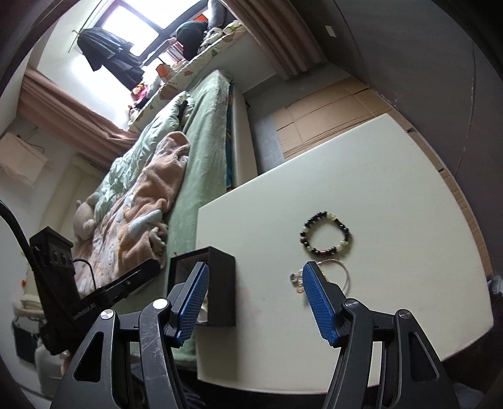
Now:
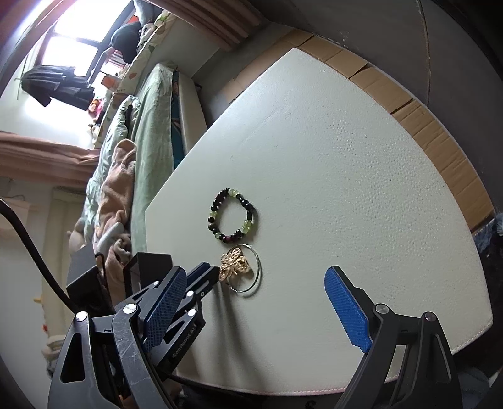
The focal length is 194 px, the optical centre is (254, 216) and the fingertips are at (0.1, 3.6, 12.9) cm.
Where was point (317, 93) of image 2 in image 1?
[407, 160]
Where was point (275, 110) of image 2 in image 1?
[373, 162]
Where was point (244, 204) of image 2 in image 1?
[342, 228]
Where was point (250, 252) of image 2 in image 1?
[338, 267]
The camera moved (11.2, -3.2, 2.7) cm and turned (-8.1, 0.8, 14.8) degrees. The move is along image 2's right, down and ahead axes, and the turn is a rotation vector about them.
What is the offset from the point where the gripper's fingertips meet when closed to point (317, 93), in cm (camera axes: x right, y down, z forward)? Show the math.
Match in image 1: (407, 160)
Lens distortion: too large to triangulate
Depth ≈ 15.7 cm
Right of the camera ≈ 6.2 cm
Down from the camera ≈ -12.2 cm
Offset = (right, down, depth) - fingertips = (6.2, -12.2, 15.7) - (0.1, 3.6, 12.9) = (6.1, -15.8, 2.8) cm
Between the fingers? no
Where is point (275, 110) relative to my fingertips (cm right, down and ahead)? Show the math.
Match in image 1: (373, 162)
Lens distortion: too large to triangulate
Depth ≈ 19.0 cm
Right of the camera ≈ 2.4 cm
Down from the camera ≈ -11.6 cm
Offset = (right, down, depth) - fingertips = (2.4, -11.6, 19.0) - (0.1, 3.6, 12.9) = (2.3, -15.2, 6.1) cm
Between the fingers? no
